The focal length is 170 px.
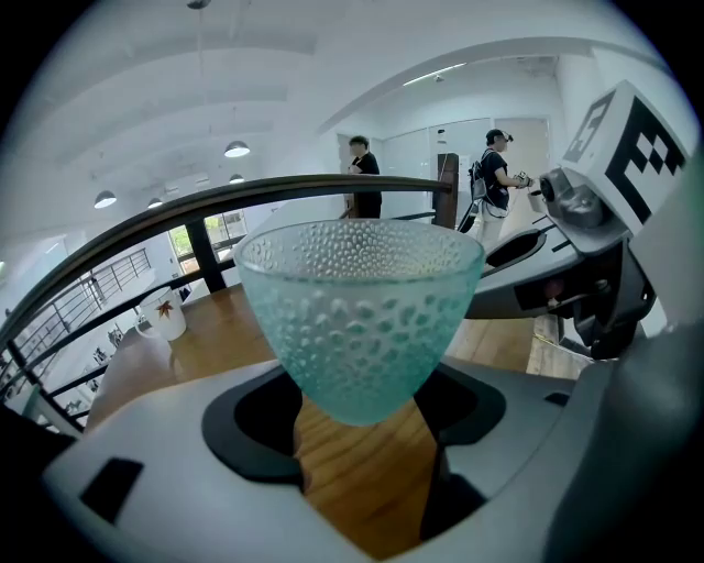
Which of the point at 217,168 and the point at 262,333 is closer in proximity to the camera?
the point at 262,333

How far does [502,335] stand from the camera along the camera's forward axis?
20.0 cm

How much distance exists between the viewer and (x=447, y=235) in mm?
81

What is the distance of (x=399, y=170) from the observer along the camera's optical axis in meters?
3.633

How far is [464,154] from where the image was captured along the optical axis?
2580 millimetres

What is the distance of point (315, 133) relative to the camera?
254.2 cm

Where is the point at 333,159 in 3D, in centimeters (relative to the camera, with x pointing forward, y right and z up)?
(299.5, -40.0, 243.3)

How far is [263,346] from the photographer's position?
227mm

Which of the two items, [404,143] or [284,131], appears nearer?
[284,131]

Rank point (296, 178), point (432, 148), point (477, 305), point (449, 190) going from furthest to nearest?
point (432, 148) > point (449, 190) > point (296, 178) > point (477, 305)

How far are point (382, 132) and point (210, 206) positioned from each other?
4.548m

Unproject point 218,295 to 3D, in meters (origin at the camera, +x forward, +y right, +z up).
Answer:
(0.387, -0.374, -0.048)

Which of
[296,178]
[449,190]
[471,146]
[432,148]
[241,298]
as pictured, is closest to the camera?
[241,298]

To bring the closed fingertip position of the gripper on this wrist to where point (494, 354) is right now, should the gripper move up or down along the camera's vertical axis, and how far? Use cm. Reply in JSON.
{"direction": "down", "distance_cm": 5.2}

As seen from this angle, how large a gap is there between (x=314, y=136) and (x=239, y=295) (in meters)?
3.568

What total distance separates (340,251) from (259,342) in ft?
0.750

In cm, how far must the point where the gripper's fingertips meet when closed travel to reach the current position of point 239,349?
22.8

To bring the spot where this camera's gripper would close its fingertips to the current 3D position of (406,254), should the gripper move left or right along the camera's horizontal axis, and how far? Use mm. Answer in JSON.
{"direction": "right", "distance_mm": 24}

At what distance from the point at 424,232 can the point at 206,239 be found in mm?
589

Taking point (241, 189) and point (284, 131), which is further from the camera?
point (284, 131)

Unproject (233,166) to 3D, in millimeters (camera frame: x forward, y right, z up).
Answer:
(3522, -3328, 3109)

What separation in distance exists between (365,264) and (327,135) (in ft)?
12.611

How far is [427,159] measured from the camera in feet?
10.111

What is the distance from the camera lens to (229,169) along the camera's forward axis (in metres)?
3.505

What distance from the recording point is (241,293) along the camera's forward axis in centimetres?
38.9

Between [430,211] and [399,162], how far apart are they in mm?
3369

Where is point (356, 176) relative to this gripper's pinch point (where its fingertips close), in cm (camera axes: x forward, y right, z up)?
(53.8, 0.8, 48.9)
